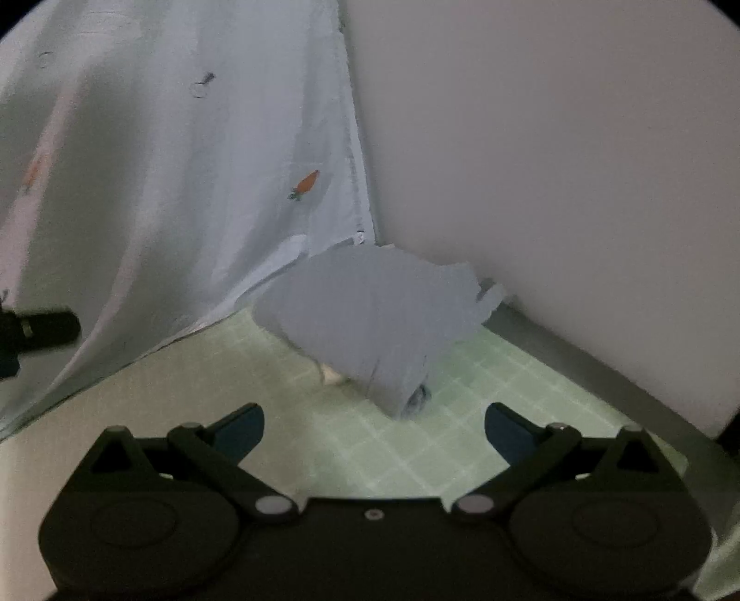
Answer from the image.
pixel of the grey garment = (375,315)
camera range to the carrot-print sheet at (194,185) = 46.0 cm
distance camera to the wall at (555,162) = 30.3 cm
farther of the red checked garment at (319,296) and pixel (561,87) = no red checked garment in this image
